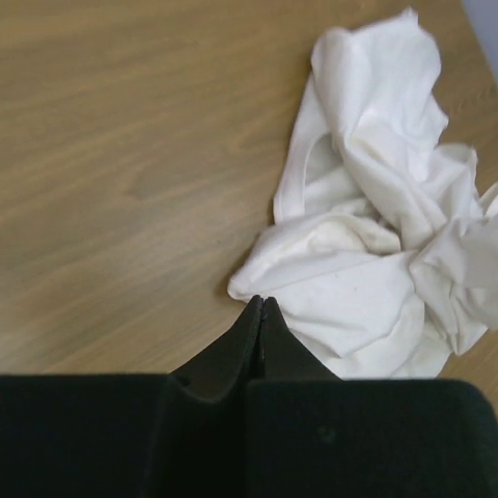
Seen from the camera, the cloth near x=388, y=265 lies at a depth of 0.366 metres.
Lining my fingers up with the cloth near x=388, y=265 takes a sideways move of 0.104 metres right.
